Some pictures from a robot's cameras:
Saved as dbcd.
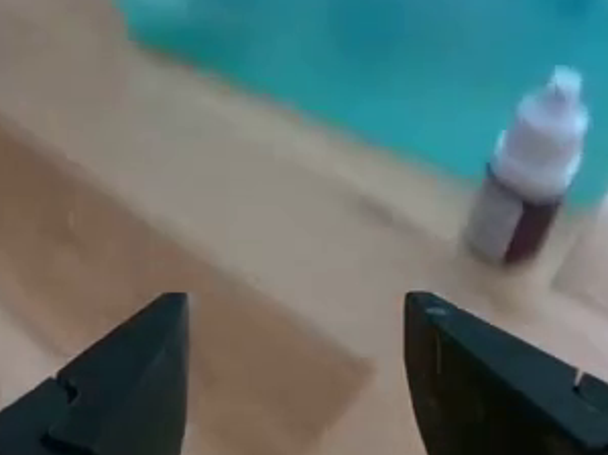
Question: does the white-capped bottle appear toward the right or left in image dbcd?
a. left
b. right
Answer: b

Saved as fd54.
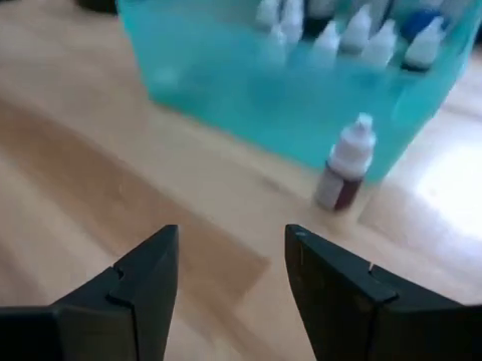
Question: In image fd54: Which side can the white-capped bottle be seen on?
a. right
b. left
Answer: a

